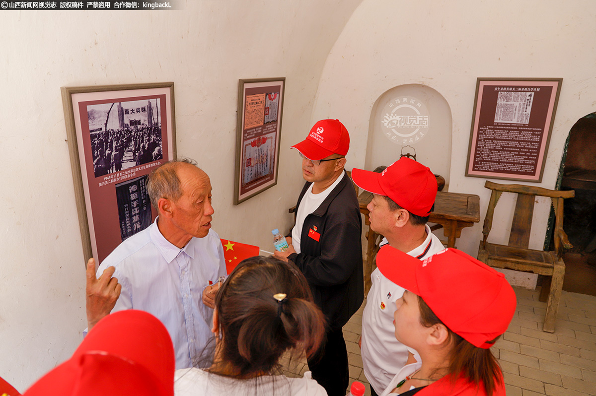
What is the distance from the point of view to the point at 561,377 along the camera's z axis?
362cm

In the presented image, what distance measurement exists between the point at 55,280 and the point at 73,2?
134 centimetres

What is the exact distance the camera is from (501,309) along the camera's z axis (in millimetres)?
1297

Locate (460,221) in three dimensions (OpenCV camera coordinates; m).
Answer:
(1.77, 0.25, 4.32)

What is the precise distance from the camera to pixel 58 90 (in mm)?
1858

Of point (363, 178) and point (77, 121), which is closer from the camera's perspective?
point (77, 121)

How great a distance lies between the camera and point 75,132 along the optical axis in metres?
1.94

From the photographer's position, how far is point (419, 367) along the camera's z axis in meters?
1.65

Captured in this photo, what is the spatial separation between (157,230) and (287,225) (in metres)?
3.31

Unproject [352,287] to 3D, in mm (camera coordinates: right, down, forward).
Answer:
(374, 617, 2727)

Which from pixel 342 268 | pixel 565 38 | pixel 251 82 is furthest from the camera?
pixel 565 38

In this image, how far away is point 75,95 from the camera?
191 centimetres

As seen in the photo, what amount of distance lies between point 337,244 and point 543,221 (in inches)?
144

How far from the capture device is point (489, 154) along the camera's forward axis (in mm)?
4852

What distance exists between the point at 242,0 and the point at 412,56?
2.62 m

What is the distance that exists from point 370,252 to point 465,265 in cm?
362

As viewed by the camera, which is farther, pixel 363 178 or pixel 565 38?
pixel 565 38

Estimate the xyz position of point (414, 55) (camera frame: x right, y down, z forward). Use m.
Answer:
(1.44, -1.76, 4.88)

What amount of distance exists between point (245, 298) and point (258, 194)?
9.88 feet

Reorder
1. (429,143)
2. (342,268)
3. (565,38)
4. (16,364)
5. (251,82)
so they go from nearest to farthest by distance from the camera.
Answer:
1. (16,364)
2. (342,268)
3. (251,82)
4. (565,38)
5. (429,143)

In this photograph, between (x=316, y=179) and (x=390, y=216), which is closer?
(x=390, y=216)

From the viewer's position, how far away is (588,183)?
192 inches

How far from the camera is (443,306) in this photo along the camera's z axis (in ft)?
4.42
